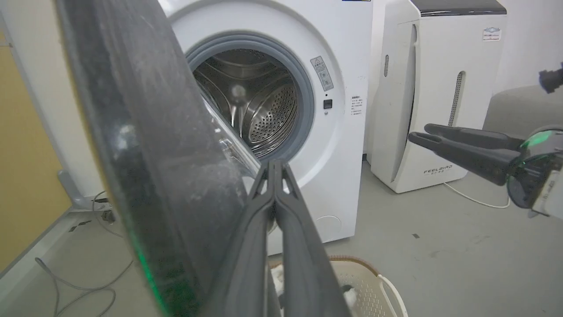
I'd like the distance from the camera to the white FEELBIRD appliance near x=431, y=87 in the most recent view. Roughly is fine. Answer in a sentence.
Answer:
From where the picture was taken, the white FEELBIRD appliance near x=431, y=87 in the most recent view is about 72 cm away.
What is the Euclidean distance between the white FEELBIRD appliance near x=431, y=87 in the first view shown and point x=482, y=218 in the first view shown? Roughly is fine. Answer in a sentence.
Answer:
In the real scene, the white FEELBIRD appliance near x=431, y=87 in the first view shown and point x=482, y=218 in the first view shown are separated by 52 cm, point to point.
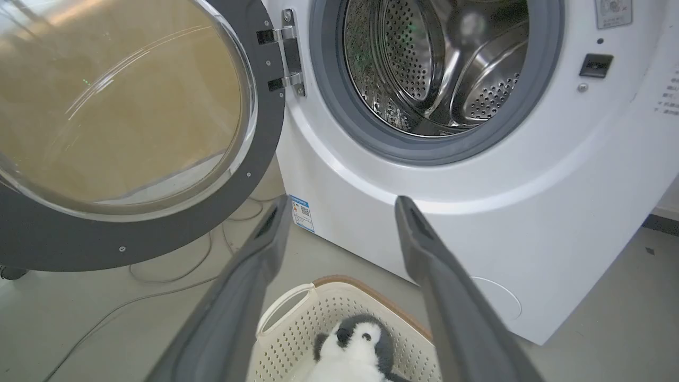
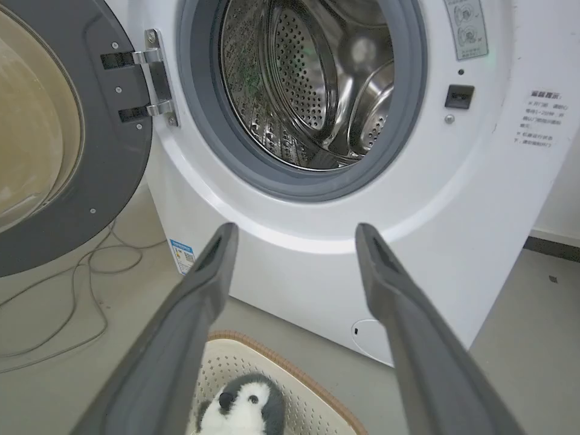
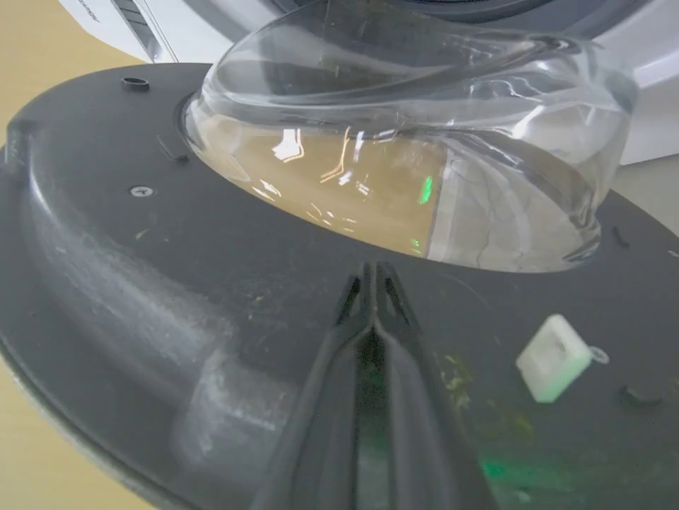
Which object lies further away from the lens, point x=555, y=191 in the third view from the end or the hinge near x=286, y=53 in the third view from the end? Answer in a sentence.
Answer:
From the camera's viewpoint, the farther of point x=555, y=191 in the third view from the end and the hinge near x=286, y=53 in the third view from the end is the hinge near x=286, y=53 in the third view from the end.
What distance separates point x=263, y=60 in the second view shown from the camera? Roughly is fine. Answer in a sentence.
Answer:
Point x=263, y=60 in the second view shown has a depth from the camera of 41 cm.
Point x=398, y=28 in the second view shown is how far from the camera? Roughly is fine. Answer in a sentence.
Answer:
From the lens, point x=398, y=28 in the second view shown is about 69 cm away.
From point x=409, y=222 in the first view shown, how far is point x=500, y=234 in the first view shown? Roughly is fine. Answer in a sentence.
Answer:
Point x=409, y=222 in the first view shown and point x=500, y=234 in the first view shown are 29 cm apart.
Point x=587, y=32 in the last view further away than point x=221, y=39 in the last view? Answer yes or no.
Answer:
no
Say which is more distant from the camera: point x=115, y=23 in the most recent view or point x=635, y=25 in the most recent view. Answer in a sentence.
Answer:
Of point x=115, y=23 in the most recent view and point x=635, y=25 in the most recent view, the more remote from the camera is point x=115, y=23 in the most recent view.
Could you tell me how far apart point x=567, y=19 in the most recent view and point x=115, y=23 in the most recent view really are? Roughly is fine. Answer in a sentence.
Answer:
A straight line from point x=567, y=19 in the most recent view to point x=115, y=23 in the most recent view would be 52 cm long.
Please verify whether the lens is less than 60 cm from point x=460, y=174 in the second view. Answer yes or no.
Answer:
yes
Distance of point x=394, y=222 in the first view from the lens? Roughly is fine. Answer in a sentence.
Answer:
The camera sees point x=394, y=222 in the first view at a depth of 80 cm.
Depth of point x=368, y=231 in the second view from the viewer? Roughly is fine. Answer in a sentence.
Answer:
The camera sees point x=368, y=231 in the second view at a depth of 56 cm.
